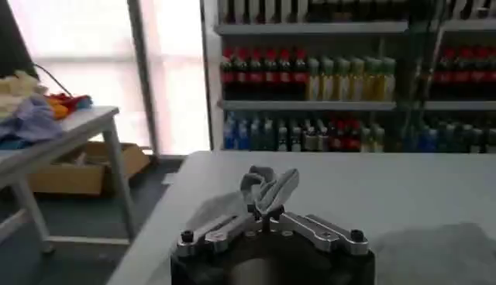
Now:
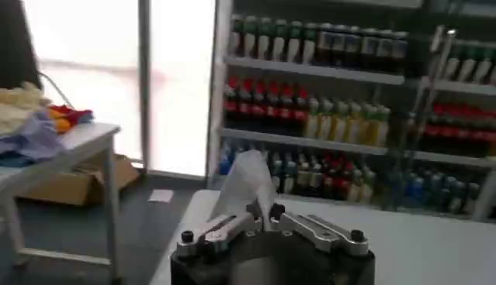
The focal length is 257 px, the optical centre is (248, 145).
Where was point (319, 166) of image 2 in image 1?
[326, 129]
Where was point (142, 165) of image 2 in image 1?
[152, 151]
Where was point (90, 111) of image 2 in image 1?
[88, 97]
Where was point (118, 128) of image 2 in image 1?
[117, 109]
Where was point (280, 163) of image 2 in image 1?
[285, 130]
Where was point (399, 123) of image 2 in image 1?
[406, 74]
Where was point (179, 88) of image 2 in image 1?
[177, 69]
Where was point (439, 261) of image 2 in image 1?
[447, 191]
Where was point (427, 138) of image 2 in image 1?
[437, 86]
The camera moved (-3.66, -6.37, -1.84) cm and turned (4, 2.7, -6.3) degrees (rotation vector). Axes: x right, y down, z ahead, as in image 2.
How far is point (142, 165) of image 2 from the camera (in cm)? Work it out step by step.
Same point in image 1: (152, 151)
Lens distortion: small
Without the rotation = (152, 151) rotated by (-4, -2.7, 6.3) degrees = (137, 158)
Disparity in y = 158 - 165 = -7 px, too small to triangulate
Estimated depth ≈ 213.7 cm
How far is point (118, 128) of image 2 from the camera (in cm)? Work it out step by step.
Same point in image 1: (117, 109)
Lens distortion: small
Without the rotation = (117, 109) rotated by (-4, -2.7, 6.3) degrees = (107, 111)
Disparity in y = 111 - 128 = -17 px
Pixels from centre = 111 - 145 = -34 px
Depth = (focal length * move down - pixels from centre * move ahead) / disparity = (257 * (-6.37) - (-34) * (-1.84)) / (-17) = (-1637.09 - 62.56) / (-17) = -1699.65 / (-17) = 100.0 cm
